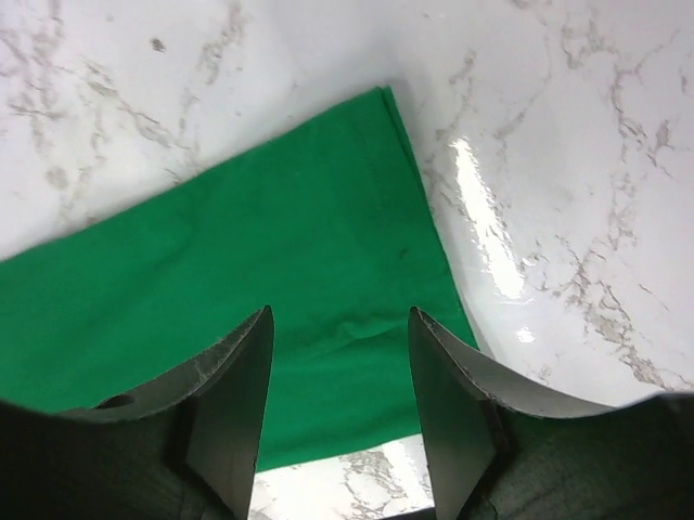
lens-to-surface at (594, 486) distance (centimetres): 4.5
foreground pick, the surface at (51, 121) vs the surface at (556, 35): surface at (556, 35)
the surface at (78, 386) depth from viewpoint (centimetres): 27.9
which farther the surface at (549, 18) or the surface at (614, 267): surface at (614, 267)
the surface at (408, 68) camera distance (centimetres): 19.4
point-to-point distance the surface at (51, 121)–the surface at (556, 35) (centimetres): 25.6
